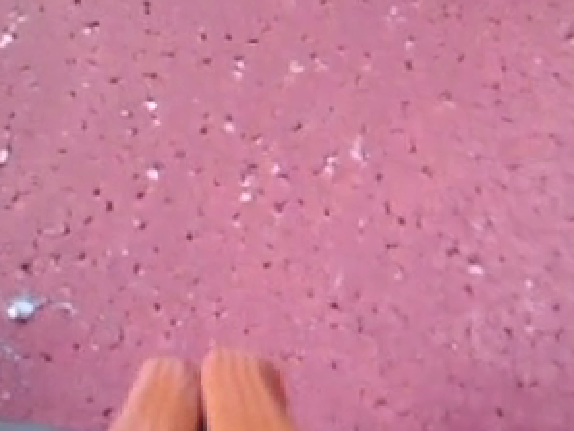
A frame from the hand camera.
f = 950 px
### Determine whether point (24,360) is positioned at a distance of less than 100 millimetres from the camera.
No

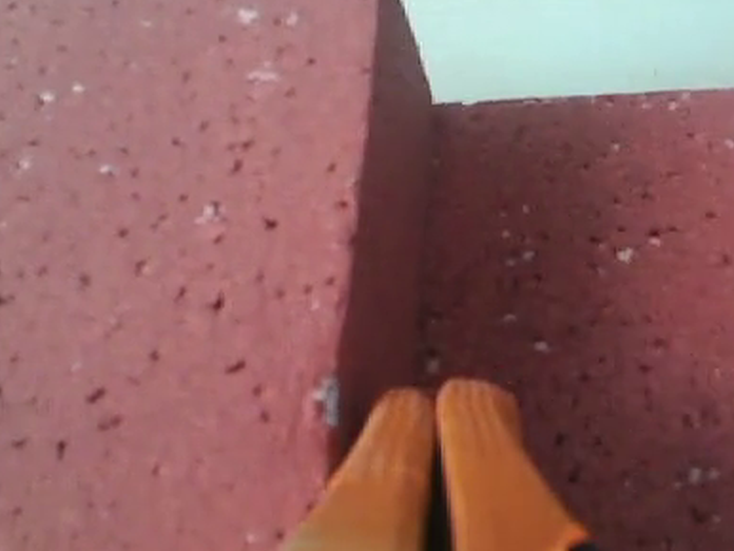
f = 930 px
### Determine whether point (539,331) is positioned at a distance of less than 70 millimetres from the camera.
No

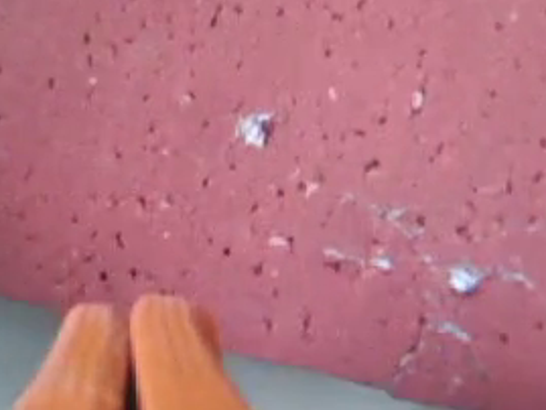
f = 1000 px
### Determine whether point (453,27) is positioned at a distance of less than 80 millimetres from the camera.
No

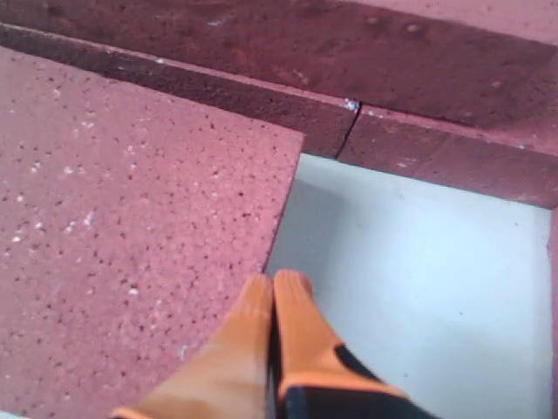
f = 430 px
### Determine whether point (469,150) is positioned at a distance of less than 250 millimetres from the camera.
Yes

